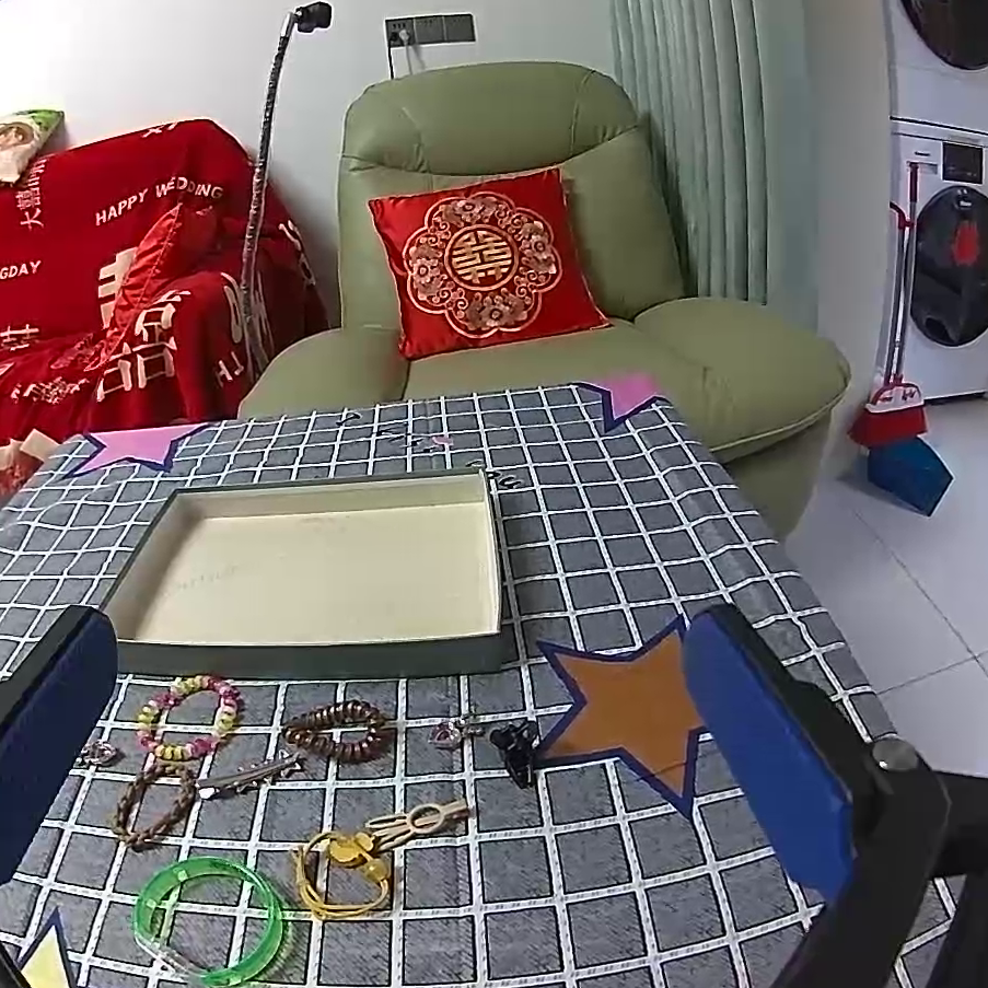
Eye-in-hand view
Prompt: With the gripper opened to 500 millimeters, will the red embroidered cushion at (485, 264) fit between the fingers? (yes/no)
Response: yes

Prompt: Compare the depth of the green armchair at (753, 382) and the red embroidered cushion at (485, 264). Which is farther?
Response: the red embroidered cushion

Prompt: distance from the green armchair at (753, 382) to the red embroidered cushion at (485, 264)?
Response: ~57.8 centimeters

